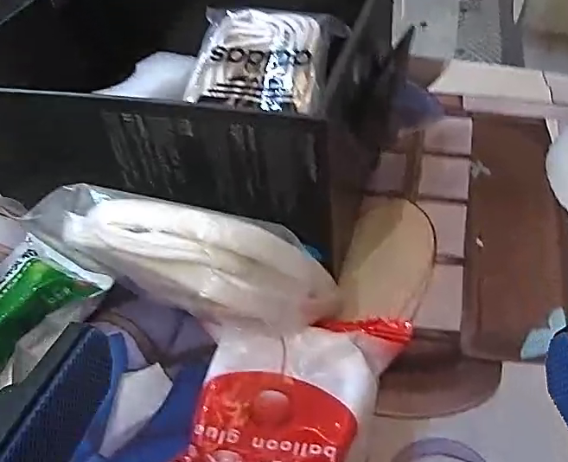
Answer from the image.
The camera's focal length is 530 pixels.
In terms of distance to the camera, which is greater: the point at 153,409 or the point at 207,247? the point at 153,409
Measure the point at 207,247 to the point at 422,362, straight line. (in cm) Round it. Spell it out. eight centimetres
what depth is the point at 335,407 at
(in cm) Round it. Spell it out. fourteen centimetres
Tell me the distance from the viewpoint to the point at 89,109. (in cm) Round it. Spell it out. sixteen centimetres
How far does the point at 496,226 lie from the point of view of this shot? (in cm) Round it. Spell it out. twenty centimetres
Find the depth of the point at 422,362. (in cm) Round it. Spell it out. sixteen centimetres
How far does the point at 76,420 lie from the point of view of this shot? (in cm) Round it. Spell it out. nine centimetres
